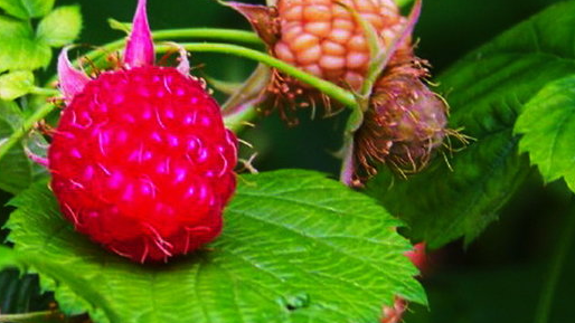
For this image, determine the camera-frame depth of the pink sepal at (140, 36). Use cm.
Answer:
around 20.7 cm
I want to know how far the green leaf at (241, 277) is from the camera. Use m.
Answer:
around 0.197 m
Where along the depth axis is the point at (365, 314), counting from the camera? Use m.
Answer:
around 0.190 m
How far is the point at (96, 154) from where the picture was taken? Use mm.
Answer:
around 197 mm
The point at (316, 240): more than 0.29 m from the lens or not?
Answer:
no
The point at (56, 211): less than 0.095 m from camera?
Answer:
no
